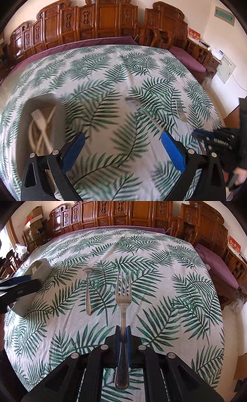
Along the camera's viewing axis, the metal fork near [122, 300] is 6 inches out.
For the spot at pixel [178, 261] versus the worktop near [177, 278], closer to the camera is the worktop near [177, 278].
The spot at pixel [86, 374] sits 2 inches from the camera.
The z-distance from the camera to the spot at pixel [189, 282] is 8 inches.
Seen from the camera, the spot at pixel [140, 340] lies at a depth of 4 inches.
Depth comparison of the spot at pixel [52, 265] and the spot at pixel [104, 238]: the farther is the spot at pixel [104, 238].
